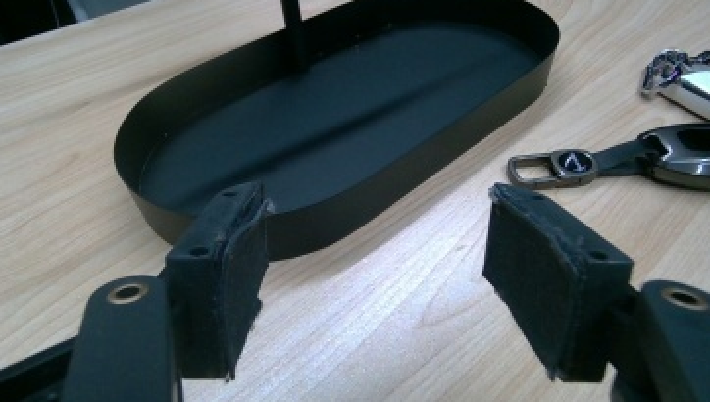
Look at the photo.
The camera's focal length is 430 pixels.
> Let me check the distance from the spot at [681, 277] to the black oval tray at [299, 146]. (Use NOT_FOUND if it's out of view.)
~19.2 centimetres
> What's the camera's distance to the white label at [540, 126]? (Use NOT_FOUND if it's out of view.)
NOT_FOUND
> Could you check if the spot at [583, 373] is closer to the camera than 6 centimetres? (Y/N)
N
